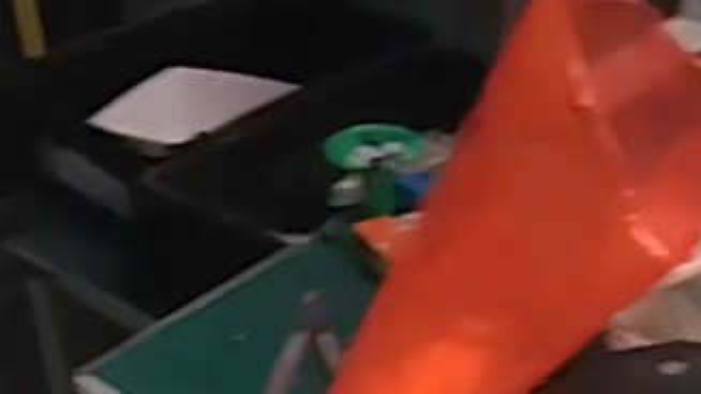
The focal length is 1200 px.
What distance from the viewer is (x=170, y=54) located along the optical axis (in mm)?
1738

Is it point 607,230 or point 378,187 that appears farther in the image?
point 378,187

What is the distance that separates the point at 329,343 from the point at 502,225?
0.204 meters

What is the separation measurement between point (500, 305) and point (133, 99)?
105.5cm

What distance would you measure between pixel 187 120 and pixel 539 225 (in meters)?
1.023

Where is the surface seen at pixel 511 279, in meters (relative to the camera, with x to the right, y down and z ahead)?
(0.081, 0.041, 0.598)

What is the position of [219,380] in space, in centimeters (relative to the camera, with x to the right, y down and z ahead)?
(-8.4, 11.8, 77.9)

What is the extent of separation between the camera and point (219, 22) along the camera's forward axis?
5.633 ft

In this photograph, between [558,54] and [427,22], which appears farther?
[427,22]

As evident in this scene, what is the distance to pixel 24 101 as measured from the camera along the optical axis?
1761 mm

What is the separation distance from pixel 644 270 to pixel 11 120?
4.558ft

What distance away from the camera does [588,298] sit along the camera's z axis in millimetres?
567

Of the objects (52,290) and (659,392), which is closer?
(659,392)

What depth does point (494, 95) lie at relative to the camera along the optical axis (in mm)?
646

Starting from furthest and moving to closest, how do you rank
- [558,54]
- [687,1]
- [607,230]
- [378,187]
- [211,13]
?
[211,13] → [687,1] → [378,187] → [558,54] → [607,230]

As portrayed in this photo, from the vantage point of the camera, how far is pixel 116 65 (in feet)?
5.684

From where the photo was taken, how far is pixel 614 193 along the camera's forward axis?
54.2 centimetres

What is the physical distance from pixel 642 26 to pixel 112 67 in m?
1.201

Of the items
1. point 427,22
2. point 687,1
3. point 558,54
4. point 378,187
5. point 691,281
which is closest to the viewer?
point 558,54

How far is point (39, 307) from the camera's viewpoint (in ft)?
5.184

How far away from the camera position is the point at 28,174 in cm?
178.4

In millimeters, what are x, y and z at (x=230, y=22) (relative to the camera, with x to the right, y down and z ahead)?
(-168, -245, 1706)

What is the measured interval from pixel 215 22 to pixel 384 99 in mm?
307
